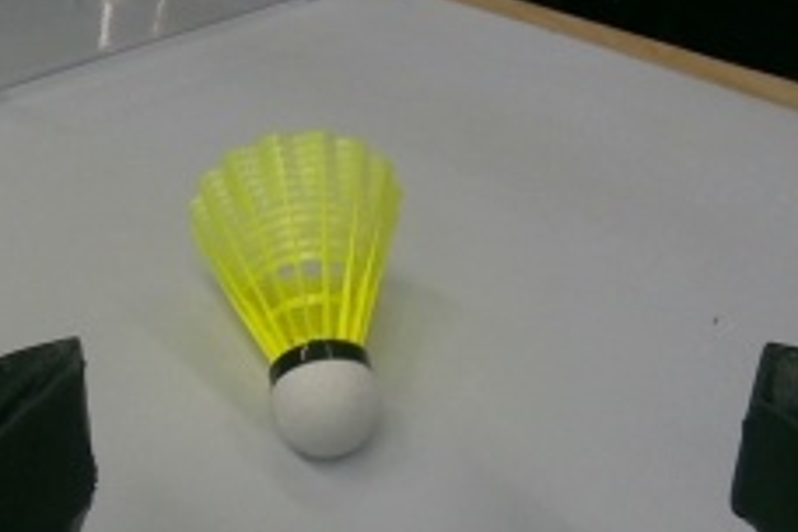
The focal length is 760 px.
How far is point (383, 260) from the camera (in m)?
0.215
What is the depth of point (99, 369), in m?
0.220
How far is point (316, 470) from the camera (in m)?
0.195
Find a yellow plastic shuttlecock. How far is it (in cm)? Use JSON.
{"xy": [295, 201], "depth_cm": 20.6}
